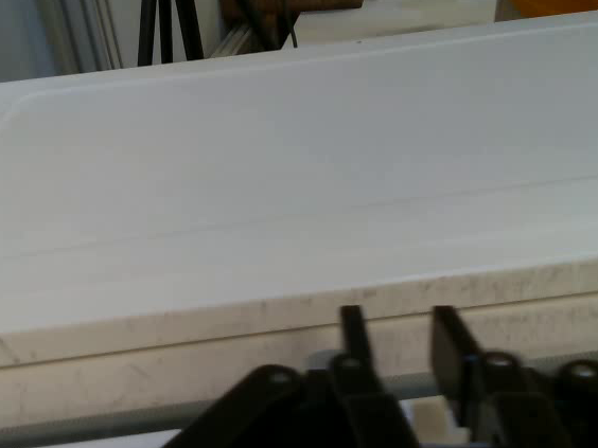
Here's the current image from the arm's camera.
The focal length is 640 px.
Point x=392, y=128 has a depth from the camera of 366 millimetres.
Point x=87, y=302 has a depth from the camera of 245 millimetres.
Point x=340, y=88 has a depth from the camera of 431 millimetres.
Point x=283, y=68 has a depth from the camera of 478 millimetres.
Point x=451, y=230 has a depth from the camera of 270 millimetres.
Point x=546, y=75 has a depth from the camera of 413 millimetres.
